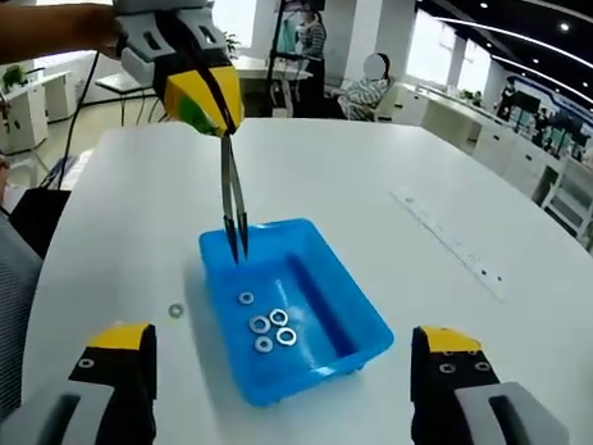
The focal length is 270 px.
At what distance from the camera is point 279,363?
8.36 inches

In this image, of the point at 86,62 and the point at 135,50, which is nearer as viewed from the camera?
the point at 135,50

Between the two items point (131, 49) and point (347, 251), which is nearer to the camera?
point (131, 49)

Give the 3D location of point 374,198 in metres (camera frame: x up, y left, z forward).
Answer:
(0.043, -0.141, 0.474)

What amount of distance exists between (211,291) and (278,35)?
74.27 inches

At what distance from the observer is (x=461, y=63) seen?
4479 mm

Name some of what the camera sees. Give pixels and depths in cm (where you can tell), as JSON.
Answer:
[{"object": "loose washer", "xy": [176, 310], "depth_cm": 23.6}, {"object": "container", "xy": [324, 280], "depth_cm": 27.2}, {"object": "tweezers", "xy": [233, 195]}, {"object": "washers", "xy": [267, 323], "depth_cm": 24.0}]

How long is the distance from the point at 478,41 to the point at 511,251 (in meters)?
6.827

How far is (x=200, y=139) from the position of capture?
22.72 inches

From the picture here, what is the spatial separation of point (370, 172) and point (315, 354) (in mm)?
430

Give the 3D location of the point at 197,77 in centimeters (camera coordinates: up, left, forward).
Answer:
(8.8, 6.0, 14.1)

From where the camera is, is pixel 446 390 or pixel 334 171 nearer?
pixel 446 390

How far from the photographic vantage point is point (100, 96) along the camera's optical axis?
3068 millimetres

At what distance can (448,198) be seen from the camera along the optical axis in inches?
20.91

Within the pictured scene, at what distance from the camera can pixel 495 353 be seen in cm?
23.0

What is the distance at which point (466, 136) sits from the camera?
297.5cm

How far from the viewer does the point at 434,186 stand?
1.857 ft

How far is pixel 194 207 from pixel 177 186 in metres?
0.068
